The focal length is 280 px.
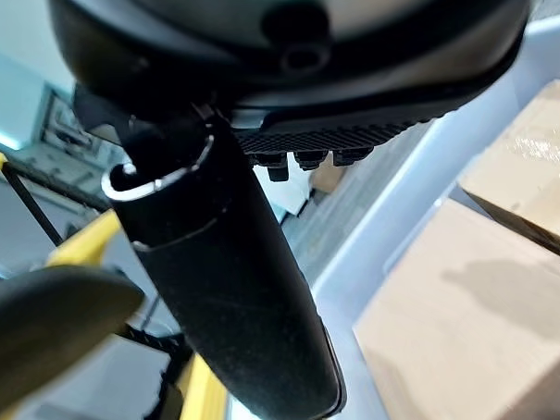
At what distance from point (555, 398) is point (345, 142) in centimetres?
40.1

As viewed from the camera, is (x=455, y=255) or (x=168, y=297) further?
(x=455, y=255)

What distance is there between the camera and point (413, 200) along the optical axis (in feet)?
1.617

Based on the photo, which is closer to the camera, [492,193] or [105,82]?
[105,82]

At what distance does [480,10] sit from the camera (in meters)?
0.049

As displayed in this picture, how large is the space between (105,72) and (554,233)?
16.52 inches

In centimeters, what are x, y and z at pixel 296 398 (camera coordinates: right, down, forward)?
(0.6, 6.1, 8.8)

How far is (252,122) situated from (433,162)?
0.493 m

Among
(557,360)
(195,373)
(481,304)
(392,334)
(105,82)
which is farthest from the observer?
(195,373)

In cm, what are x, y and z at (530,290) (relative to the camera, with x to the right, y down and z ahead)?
(26.8, 8.7, 29.5)

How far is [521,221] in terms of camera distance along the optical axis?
1.161 ft

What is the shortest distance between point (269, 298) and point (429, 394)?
38.6 centimetres

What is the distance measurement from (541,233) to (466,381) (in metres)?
0.194

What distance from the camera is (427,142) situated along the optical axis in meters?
0.472

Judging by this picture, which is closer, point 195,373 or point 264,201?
point 264,201

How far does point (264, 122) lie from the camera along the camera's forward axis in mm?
65

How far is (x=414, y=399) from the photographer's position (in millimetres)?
352

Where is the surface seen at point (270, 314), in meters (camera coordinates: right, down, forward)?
(-0.002, 0.028, 0.073)

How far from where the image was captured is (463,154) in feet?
1.526

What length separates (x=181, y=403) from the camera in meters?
0.588

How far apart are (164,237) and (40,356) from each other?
0.207 meters

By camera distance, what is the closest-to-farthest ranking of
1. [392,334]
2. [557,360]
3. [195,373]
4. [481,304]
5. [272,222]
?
[272,222] < [557,360] < [481,304] < [392,334] < [195,373]

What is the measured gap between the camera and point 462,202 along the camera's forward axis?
1.502 feet
